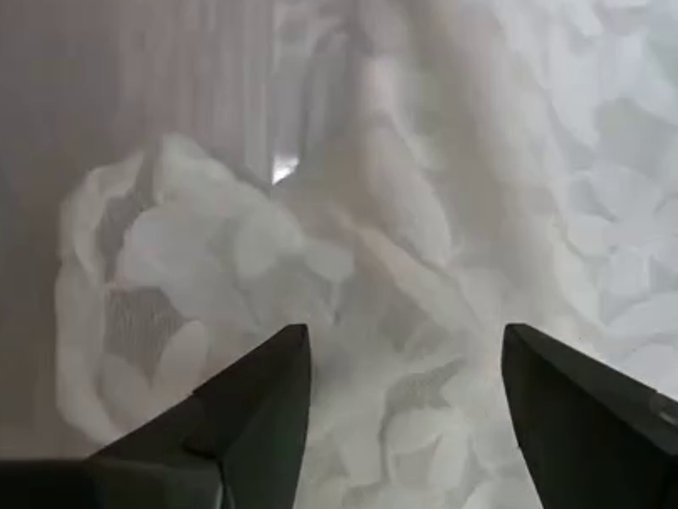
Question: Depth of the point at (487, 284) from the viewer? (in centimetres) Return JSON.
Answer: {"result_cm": 13.3}

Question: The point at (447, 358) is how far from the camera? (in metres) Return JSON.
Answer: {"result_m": 0.135}

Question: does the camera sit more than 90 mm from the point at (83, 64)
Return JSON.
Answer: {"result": true}

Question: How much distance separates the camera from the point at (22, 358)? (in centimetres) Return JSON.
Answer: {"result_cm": 14.1}

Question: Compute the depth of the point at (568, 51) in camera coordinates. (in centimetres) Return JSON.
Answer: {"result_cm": 12.8}

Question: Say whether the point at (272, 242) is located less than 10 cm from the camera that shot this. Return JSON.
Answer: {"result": false}

